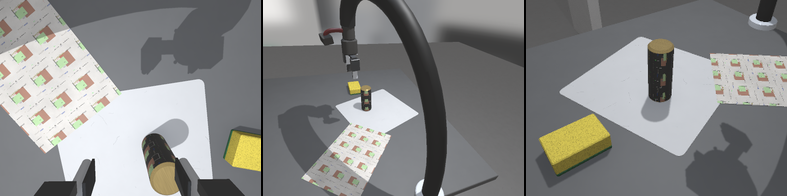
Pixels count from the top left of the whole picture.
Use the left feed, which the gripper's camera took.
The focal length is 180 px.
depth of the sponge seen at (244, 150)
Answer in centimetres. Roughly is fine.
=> 37 centimetres
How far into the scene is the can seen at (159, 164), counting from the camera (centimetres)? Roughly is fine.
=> 27 centimetres
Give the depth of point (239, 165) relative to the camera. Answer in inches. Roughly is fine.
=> 15 inches
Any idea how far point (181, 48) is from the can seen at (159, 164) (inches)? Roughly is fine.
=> 9 inches
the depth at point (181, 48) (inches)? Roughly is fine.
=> 15 inches
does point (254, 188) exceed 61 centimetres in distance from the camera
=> Nope
